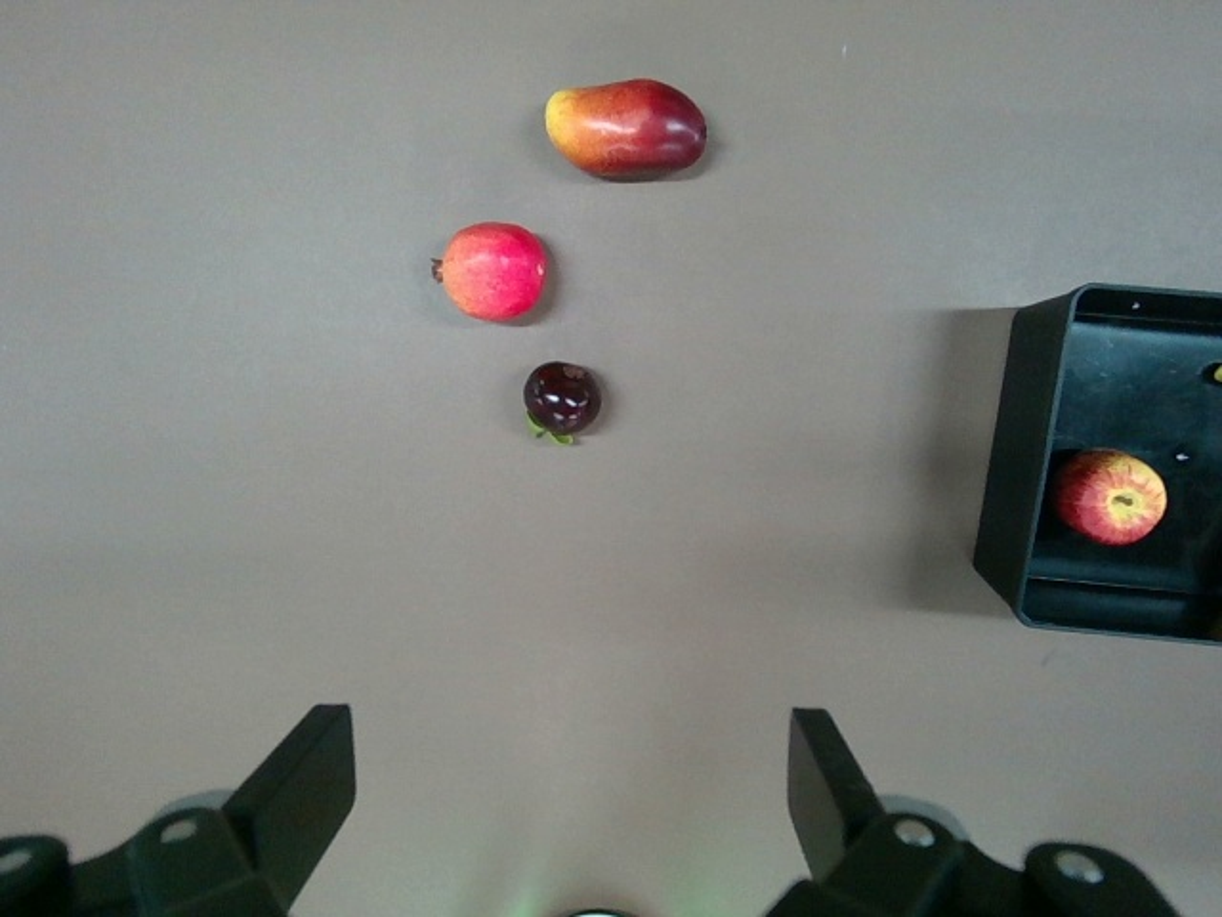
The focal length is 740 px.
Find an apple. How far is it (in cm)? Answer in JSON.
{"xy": [1110, 495], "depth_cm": 54.3}
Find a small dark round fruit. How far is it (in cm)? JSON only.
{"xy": [562, 396], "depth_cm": 57.1}
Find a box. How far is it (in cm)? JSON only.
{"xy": [1110, 363], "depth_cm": 59.2}
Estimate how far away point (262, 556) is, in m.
0.666
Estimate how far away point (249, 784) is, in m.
0.118
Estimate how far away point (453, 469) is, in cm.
64.1
